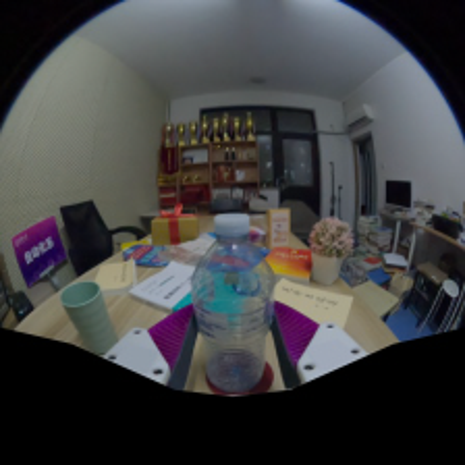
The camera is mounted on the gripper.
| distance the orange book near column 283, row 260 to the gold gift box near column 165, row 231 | 49.4 centimeters |
